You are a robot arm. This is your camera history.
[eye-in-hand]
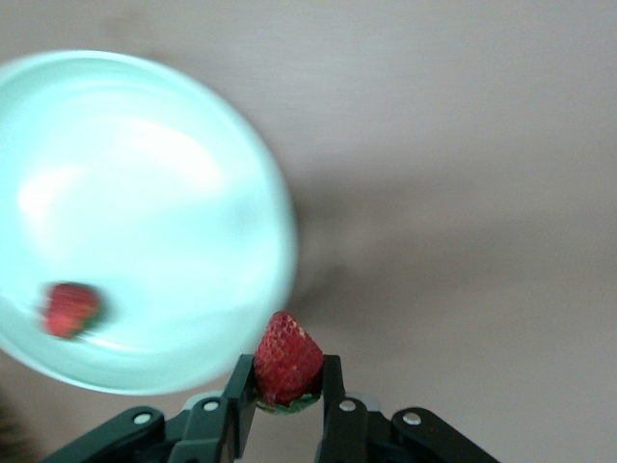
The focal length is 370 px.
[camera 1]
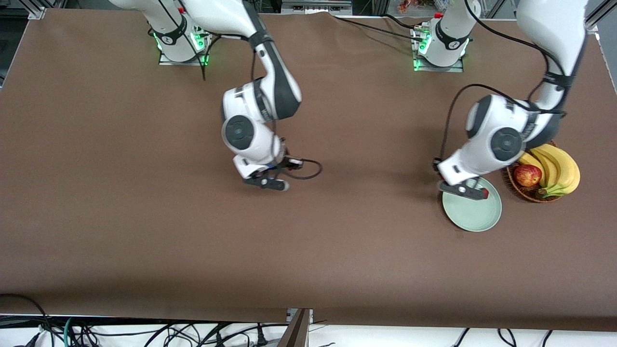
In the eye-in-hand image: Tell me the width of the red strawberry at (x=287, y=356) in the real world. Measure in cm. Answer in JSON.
{"result_cm": 2.7}
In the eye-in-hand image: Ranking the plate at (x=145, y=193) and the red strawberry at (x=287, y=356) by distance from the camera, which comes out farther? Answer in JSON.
{"result": "plate"}
